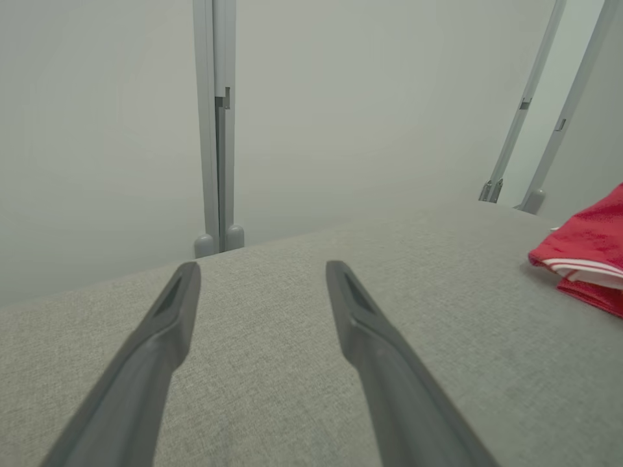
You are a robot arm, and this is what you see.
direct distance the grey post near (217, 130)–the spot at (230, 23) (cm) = 16.7
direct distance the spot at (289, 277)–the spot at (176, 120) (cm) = 36.1
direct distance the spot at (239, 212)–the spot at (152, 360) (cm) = 60.8
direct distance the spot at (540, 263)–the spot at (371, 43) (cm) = 53.0
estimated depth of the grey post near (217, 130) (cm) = 55.7
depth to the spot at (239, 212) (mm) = 657
